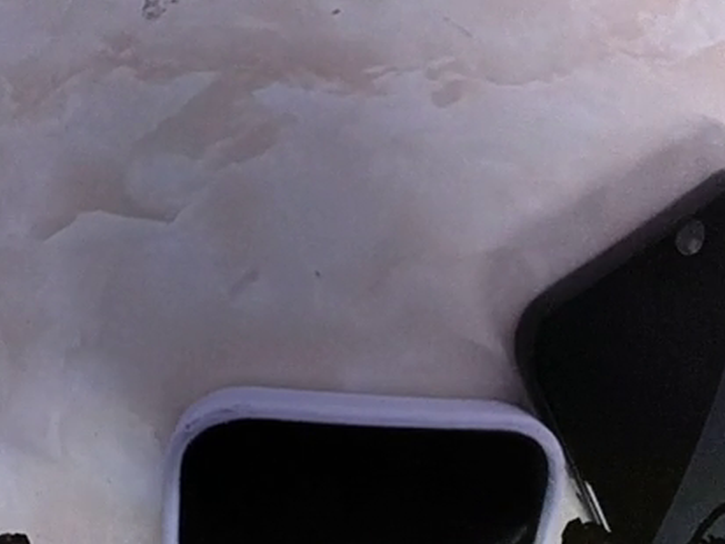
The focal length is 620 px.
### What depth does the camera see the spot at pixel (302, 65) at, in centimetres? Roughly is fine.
11 centimetres

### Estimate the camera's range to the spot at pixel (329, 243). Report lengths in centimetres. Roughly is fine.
11 centimetres

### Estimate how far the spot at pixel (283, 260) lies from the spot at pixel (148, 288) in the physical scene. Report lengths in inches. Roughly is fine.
1 inch

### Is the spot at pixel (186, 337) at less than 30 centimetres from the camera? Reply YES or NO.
YES

